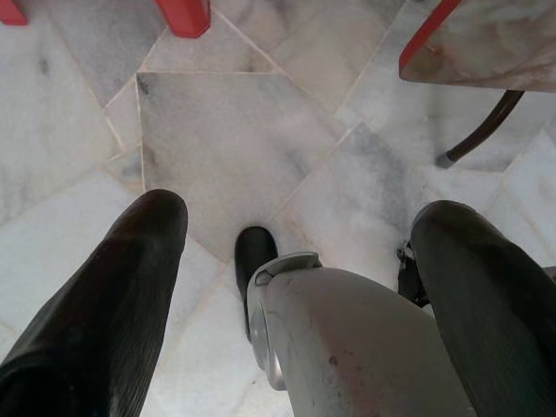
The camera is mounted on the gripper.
Find the distance between pixel (535, 69) and the camera. No need to be exact. Answer: ~353 millimeters
The tiled floor at (235, 140) is less than 1000 millimeters from camera, true? Answer: yes
Measure pixel (489, 146) to the tiled floor at (235, 140), straight line. No need to be exact. Answer: ~450 millimeters
Say which is nearer to the lens: pixel (101, 175) or pixel (107, 281). Answer: pixel (107, 281)
Compute the depth of pixel (269, 34) in camera coordinates. No need to be exact. Answer: ~643 millimeters
Find the real distance, not the image one, between pixel (269, 34) and pixel (535, 69). No need to be exact. Answer: ~419 millimeters
What distance separates pixel (185, 23) from the camera? No need to be exact. Answer: ~588 millimeters
Could you check if pixel (489, 146) is closer to the camera than 1000 millimeters? Answer: yes
